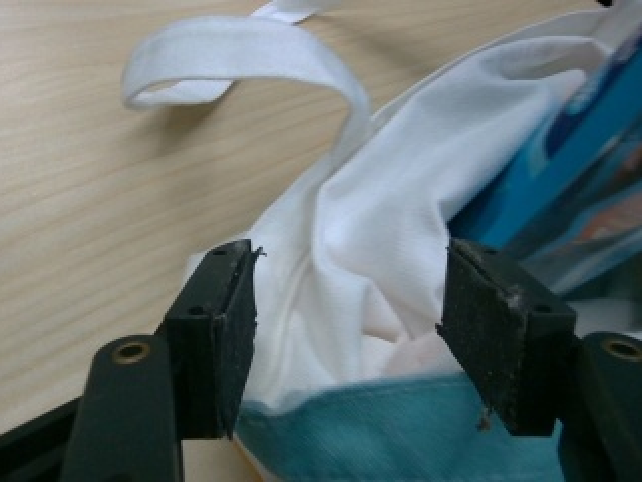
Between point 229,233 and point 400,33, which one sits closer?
point 229,233

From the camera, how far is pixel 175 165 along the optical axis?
20.2 centimetres

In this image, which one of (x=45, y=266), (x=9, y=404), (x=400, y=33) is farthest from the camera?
(x=400, y=33)

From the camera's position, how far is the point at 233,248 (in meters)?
0.10

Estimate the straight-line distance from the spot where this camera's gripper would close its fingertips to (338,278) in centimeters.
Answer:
6.4

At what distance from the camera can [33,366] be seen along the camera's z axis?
0.473 ft

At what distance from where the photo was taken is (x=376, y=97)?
0.27m

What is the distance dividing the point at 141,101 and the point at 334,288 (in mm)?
131

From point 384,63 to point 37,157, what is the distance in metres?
0.22

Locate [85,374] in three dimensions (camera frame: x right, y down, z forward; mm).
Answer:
(-81, 46, 147)

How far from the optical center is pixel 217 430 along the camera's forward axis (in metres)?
0.07

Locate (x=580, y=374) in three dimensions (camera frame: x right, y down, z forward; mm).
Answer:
(40, 20, 67)

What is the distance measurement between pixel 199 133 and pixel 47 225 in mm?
82

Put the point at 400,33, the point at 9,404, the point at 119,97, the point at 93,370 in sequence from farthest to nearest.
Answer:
1. the point at 400,33
2. the point at 119,97
3. the point at 9,404
4. the point at 93,370

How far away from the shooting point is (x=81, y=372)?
14.7 centimetres

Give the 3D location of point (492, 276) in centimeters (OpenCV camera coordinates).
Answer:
(3.3, 0.7, 8.4)

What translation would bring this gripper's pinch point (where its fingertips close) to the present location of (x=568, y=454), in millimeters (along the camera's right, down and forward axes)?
(29, 27, -45)

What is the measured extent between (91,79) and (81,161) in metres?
0.05

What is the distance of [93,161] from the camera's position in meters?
0.19

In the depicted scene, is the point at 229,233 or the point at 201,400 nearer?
the point at 201,400

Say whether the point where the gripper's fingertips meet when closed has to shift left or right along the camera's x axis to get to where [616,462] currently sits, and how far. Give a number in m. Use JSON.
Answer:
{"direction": "right", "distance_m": 0.027}

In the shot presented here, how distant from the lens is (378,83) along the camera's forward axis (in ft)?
0.92

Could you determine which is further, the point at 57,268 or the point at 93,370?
the point at 57,268

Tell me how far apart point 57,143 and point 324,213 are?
12.4cm

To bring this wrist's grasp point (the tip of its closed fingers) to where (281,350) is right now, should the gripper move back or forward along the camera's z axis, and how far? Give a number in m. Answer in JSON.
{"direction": "forward", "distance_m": 0.052}

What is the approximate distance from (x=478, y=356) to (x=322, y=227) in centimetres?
11.1

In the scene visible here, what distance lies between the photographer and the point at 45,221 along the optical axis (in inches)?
6.76
